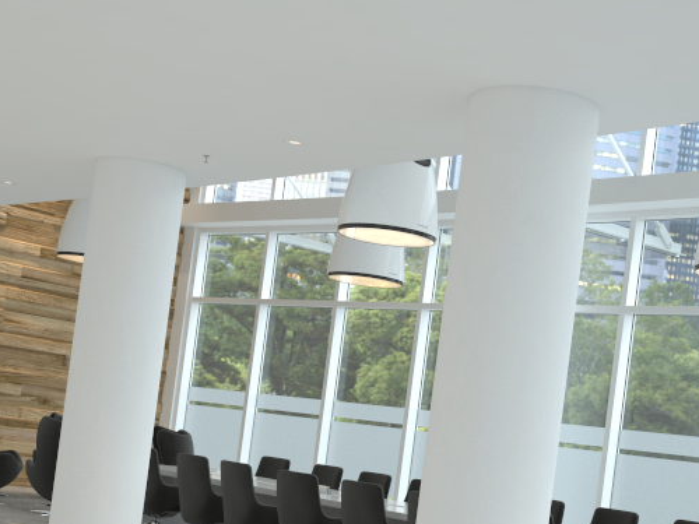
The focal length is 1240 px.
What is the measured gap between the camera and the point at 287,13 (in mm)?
5530

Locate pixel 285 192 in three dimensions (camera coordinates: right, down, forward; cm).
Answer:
(-95, -103, 1887)

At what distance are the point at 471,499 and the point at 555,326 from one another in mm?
932

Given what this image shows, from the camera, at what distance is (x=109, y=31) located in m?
6.14

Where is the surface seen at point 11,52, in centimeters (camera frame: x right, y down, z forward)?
(-177, -108, 673)

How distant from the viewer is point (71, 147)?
29.4ft

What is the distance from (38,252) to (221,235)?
114 inches

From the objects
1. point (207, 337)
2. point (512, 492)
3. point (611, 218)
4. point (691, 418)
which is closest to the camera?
point (512, 492)

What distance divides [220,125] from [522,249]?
8.16 ft

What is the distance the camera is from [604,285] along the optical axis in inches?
572

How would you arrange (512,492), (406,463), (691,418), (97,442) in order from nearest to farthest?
(512,492) < (97,442) < (691,418) < (406,463)

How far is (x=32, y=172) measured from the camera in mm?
10135

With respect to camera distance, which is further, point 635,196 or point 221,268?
point 221,268

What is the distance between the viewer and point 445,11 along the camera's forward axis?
5.24m

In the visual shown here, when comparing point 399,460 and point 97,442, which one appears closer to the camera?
point 97,442

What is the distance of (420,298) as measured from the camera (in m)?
16.4

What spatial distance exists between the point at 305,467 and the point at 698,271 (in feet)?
27.4

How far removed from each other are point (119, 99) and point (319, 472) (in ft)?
24.4

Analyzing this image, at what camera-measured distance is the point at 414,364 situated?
16.3 m

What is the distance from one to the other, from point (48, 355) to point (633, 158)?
8949mm

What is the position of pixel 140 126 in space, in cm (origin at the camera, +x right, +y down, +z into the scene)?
(-132, -84, 802)

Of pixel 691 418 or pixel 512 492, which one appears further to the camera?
pixel 691 418

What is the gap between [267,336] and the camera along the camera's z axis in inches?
731
